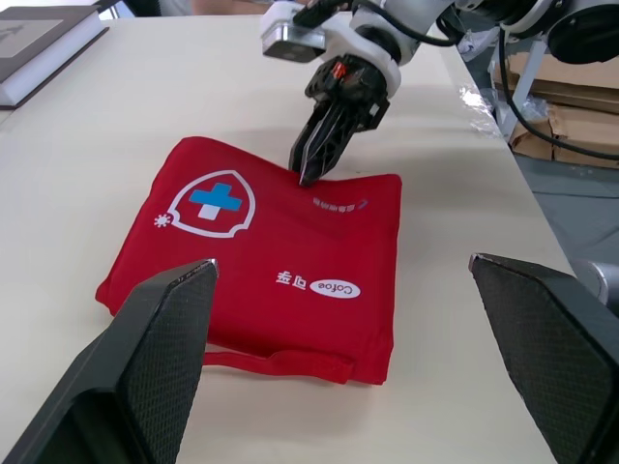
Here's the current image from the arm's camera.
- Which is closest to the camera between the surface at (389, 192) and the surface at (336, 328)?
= surface at (336, 328)
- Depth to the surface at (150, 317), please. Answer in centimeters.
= 6.7
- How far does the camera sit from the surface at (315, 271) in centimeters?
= 23.3
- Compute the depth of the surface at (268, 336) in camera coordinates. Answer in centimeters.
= 20.2
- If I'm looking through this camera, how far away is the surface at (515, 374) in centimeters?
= 8.3
